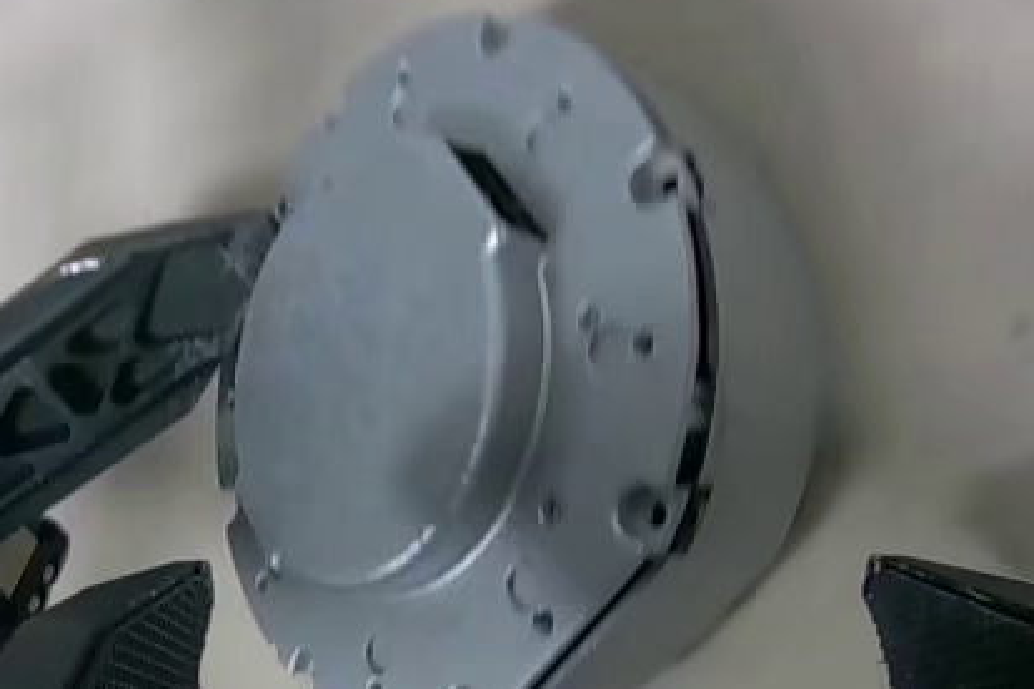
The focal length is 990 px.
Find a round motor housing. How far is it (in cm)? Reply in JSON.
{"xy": [522, 407], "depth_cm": 11.2}
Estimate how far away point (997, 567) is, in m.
0.108
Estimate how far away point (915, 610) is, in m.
0.089
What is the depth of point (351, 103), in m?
0.146
